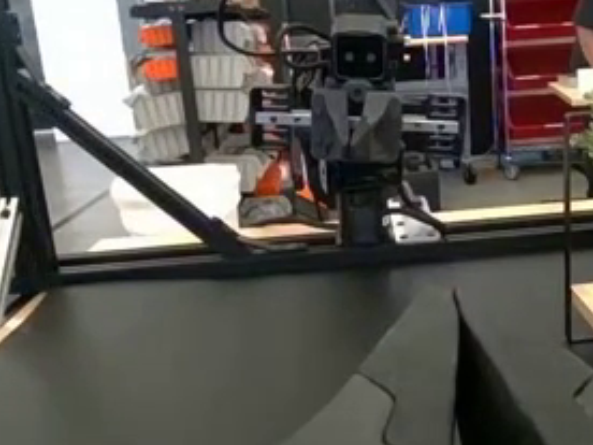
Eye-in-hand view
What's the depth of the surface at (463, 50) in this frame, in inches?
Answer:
161.9 inches from the camera.
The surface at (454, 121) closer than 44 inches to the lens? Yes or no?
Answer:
Yes
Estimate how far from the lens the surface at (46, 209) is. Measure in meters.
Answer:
Around 0.787 meters.
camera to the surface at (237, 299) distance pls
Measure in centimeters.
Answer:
The camera is 70.0 centimeters from the surface at (237, 299).
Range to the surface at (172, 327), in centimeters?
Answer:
Looks like 64.9 centimeters.
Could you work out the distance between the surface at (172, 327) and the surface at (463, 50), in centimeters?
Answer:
Around 381.8 centimeters, point to point.
